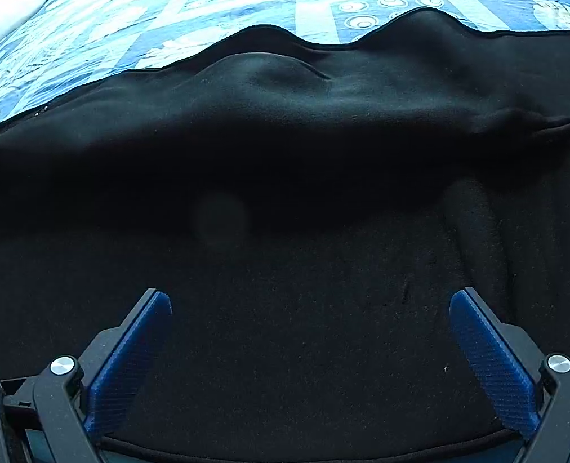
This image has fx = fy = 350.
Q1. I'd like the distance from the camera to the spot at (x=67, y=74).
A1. 0.384m

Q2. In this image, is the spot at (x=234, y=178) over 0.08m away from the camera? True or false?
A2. True

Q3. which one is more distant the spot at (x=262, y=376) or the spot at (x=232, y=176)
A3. The spot at (x=232, y=176)

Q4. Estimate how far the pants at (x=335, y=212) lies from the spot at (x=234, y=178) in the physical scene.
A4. 0.059m

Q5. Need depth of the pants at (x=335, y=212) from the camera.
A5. 0.166m

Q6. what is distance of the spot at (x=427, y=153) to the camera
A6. 0.165m

